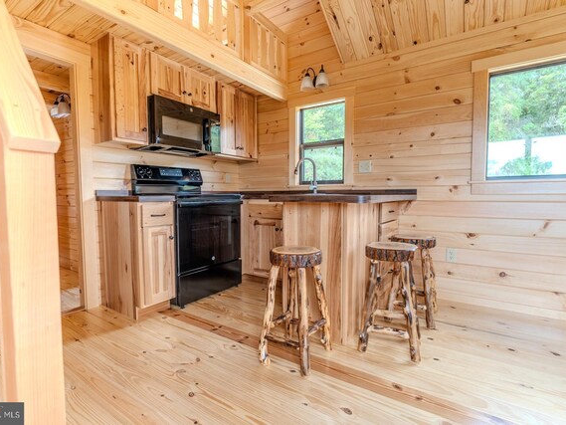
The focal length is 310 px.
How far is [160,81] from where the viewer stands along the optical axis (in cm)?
275

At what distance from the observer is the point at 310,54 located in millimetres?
3447

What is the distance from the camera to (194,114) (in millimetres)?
3007

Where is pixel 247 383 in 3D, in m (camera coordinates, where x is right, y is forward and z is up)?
(-0.18, 1.57, -0.87)

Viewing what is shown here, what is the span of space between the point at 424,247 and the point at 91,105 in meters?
2.92

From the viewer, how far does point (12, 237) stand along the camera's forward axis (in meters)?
0.60

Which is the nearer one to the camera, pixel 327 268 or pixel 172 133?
pixel 327 268

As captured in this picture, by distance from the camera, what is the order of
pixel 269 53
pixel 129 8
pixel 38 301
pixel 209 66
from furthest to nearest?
1. pixel 269 53
2. pixel 209 66
3. pixel 129 8
4. pixel 38 301

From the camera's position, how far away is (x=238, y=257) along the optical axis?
3.23 meters

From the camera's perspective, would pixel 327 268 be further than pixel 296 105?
No

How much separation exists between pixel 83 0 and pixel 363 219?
7.05 feet

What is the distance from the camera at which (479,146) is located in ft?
8.51

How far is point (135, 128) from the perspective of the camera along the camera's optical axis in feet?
8.46

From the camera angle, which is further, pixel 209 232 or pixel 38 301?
pixel 209 232

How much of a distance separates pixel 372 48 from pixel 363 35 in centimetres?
15

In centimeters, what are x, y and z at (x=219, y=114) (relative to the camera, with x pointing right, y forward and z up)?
(-70, 335, 107)

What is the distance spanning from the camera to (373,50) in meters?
3.02

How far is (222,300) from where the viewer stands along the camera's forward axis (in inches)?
110

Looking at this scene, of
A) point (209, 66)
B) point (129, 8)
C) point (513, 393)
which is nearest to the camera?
point (513, 393)

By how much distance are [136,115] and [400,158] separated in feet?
7.93

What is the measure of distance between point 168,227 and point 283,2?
252 cm

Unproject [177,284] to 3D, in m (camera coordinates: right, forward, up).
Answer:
(-0.89, 2.55, -0.60)

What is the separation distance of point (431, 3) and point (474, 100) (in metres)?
0.87
